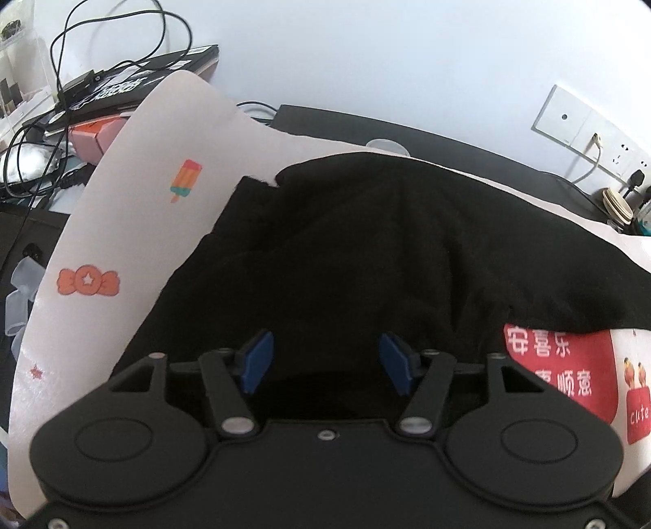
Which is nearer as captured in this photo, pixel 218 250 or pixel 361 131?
pixel 218 250

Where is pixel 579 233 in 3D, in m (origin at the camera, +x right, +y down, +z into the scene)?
(0.361, -0.046, 0.321)

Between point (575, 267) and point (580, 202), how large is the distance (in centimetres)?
21.4

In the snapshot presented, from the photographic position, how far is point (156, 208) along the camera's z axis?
0.747 ft

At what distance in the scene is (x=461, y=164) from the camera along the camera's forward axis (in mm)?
368

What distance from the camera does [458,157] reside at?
14.82 inches

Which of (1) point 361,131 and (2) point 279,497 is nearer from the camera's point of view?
(2) point 279,497

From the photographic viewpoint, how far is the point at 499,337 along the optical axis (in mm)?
232

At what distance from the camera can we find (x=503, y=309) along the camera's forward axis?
0.247 m

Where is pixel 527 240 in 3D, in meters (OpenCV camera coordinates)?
(0.233, -0.030, 0.298)

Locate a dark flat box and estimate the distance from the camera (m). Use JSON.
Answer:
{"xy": [134, 81], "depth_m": 0.292}

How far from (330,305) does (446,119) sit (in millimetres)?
385

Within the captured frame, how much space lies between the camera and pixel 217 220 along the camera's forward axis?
0.252m

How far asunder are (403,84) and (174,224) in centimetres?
38.3

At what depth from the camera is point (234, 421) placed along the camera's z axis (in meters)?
0.060

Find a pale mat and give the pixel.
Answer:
(122,228)

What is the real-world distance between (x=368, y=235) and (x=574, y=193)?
0.455 m

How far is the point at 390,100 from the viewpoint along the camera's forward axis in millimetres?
423

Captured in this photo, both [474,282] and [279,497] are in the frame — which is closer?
[279,497]

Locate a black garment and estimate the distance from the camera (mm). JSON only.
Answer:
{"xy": [366, 244], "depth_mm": 260}
